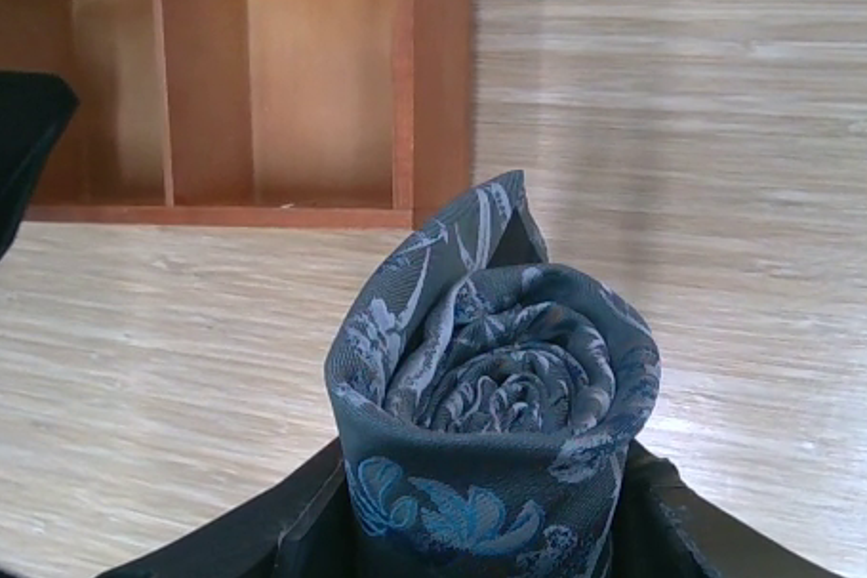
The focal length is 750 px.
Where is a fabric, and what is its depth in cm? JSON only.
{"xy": [492, 390], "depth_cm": 12.4}
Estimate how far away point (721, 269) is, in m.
0.24
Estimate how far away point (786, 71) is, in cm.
22.8
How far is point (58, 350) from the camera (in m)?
0.34
